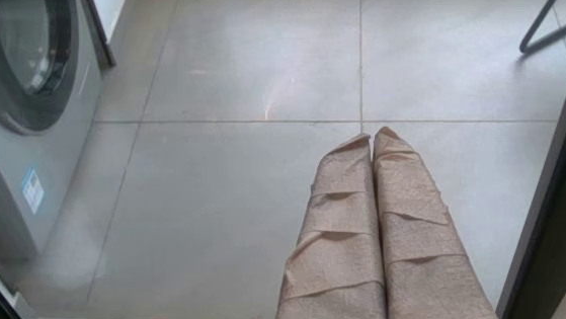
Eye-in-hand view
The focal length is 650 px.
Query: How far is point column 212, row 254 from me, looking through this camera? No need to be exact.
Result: 5 feet.
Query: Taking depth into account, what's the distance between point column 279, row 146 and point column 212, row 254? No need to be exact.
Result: 1 foot.
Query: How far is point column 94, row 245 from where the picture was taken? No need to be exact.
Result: 5 feet.
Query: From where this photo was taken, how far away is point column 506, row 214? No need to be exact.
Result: 5 feet.
